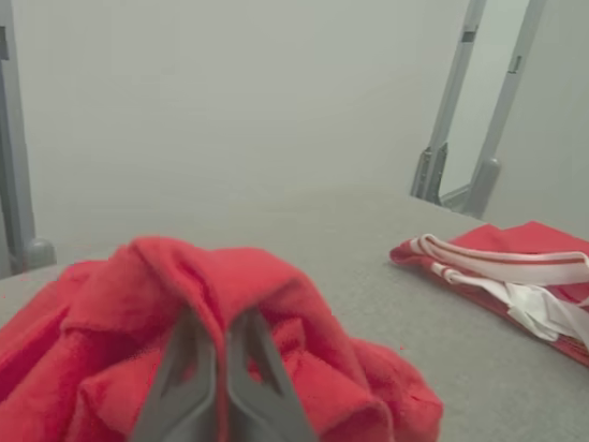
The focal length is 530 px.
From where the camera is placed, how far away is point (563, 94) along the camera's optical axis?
1.137 m

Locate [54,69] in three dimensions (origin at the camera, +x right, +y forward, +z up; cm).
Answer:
(-28.9, 62.2, 18.3)

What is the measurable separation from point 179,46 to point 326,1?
0.299 meters

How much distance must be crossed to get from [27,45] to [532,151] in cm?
100.8

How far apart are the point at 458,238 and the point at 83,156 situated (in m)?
0.483

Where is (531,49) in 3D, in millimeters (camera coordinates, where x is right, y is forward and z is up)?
(476, 1171, 345)

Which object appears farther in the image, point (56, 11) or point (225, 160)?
point (225, 160)

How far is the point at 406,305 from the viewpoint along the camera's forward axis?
39.5 centimetres

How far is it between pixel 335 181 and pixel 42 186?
2.075ft

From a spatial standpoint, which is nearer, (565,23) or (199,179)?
(199,179)

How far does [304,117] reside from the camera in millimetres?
991

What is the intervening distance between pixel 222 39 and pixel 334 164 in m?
0.402

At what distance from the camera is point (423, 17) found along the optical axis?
113.7cm

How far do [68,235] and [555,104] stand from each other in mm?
977

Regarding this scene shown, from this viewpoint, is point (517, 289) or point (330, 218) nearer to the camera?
point (517, 289)

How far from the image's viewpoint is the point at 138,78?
0.710 metres

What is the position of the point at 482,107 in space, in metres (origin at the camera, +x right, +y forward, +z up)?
(0.427, 1.311, 0.258)

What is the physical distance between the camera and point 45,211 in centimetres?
68.0

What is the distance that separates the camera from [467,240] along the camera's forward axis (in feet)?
1.584

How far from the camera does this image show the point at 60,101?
641 millimetres

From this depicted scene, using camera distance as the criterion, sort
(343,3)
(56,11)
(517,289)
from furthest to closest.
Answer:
1. (343,3)
2. (56,11)
3. (517,289)

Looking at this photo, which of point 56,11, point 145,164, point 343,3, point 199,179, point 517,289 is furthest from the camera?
point 343,3

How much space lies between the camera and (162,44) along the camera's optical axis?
2.362 feet
